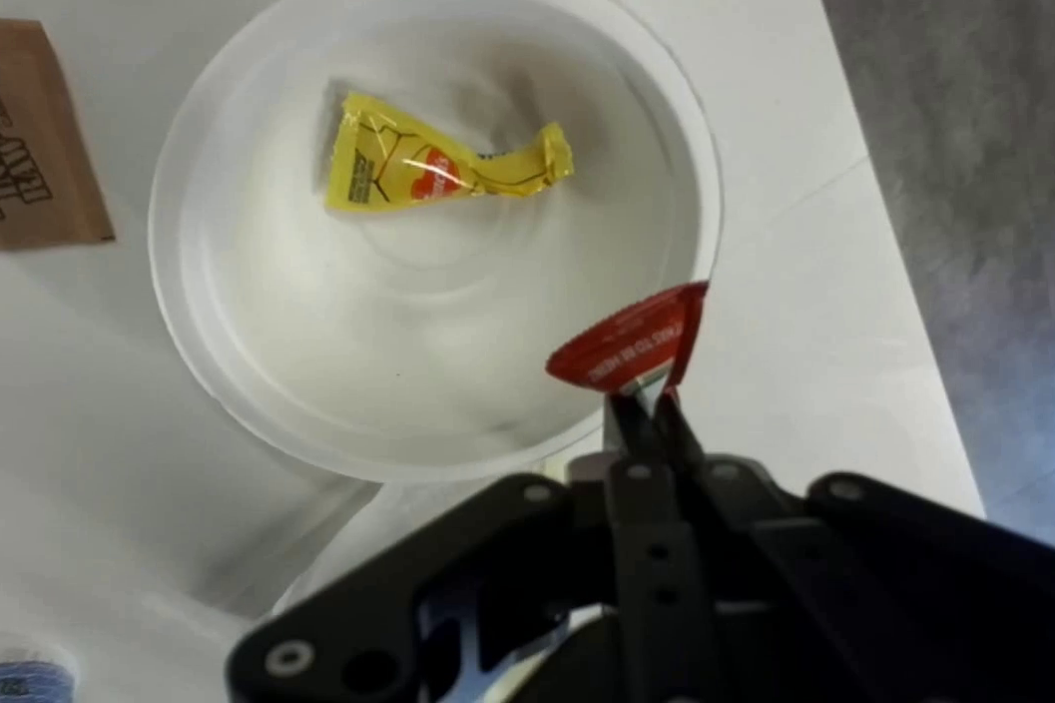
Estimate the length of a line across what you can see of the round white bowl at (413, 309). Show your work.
Physical size ≈ 14.9 cm
Edges: (149, 233), (718, 233)
Apparent size = 718 - 149 = 569 px
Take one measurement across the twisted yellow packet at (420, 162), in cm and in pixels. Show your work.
Physical size ≈ 6.7 cm
Edges: (333, 148), (552, 184)
Apparent size = sqrt((552 - 333)^2 + (184 - 148)^2) = 222 px
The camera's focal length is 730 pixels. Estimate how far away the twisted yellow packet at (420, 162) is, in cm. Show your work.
Distance from the camera = focal length * physical size / apparent size = 730 * 6.7 / 222 = 22.0 cm
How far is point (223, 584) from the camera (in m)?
0.312
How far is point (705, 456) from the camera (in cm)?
13.5
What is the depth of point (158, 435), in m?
0.267
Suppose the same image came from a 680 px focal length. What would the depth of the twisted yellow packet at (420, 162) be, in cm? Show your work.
Distance from the camera = focal length * physical size / apparent size = 680 * 6.7 / 222 = 20.5 cm
